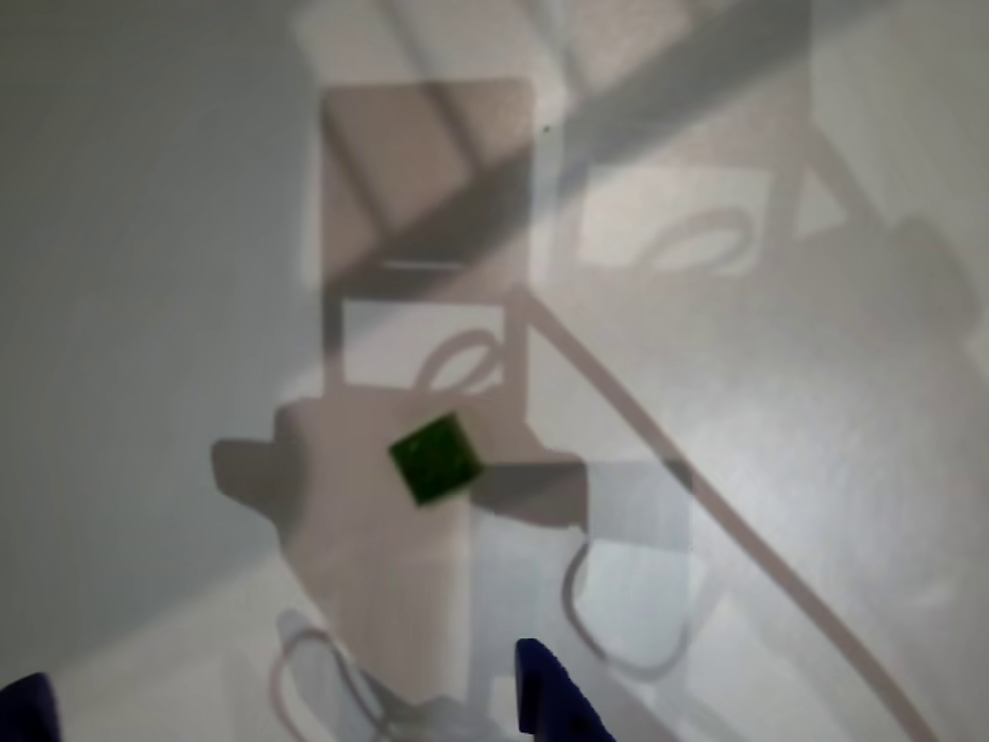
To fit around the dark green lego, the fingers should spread 0.8 inches.
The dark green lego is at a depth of 5.3 inches.
